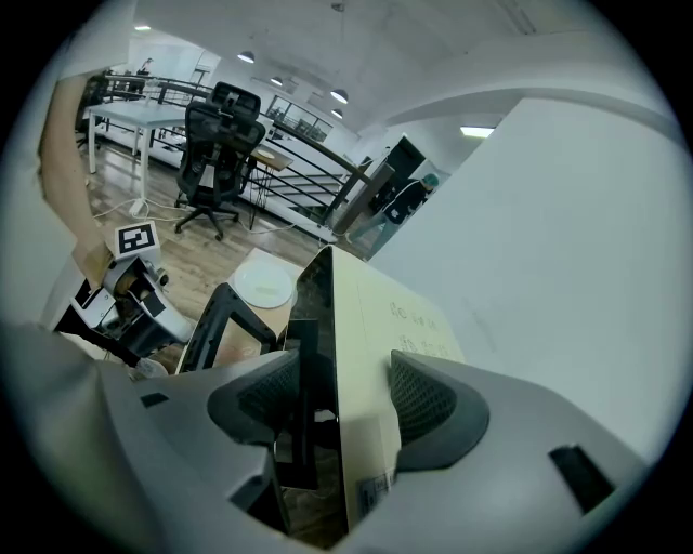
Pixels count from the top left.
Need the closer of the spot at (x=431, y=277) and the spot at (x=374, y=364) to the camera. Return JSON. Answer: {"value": "spot at (x=374, y=364)"}
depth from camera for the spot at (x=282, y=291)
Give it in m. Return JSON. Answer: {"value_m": 0.408}
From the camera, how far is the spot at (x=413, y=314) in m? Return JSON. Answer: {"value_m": 0.167}
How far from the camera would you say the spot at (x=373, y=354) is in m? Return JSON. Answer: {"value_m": 0.107}
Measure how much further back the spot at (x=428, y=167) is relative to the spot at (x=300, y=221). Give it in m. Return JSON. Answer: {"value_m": 1.532}
